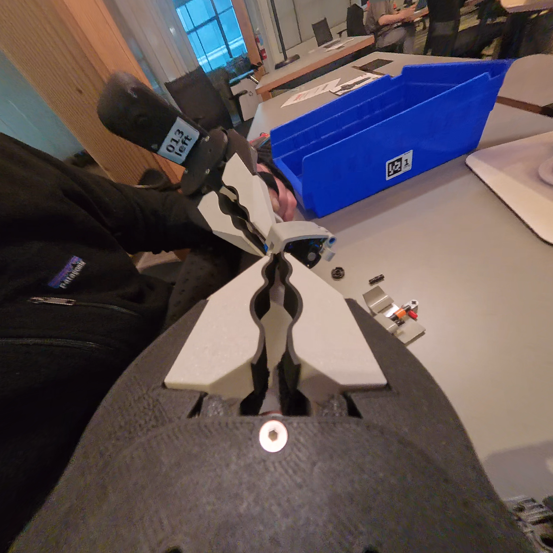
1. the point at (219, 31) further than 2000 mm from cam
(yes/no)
yes
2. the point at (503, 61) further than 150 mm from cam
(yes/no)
yes
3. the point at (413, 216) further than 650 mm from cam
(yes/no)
no
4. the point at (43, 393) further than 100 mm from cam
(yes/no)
yes
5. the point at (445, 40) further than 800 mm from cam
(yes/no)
yes
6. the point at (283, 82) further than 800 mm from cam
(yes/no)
yes
